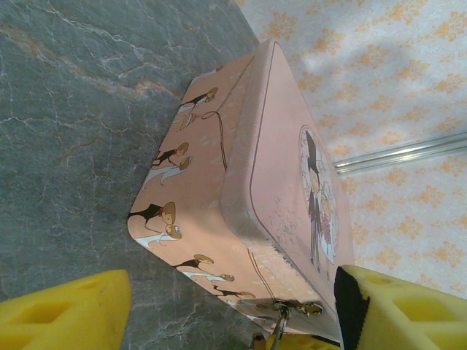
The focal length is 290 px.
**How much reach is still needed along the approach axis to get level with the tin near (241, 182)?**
4.7 centimetres ahead.

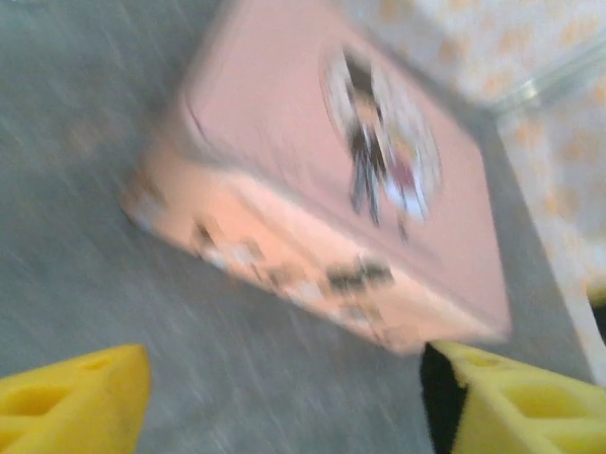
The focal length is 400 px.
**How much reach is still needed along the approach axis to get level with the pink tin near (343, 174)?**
12.4 centimetres ahead.

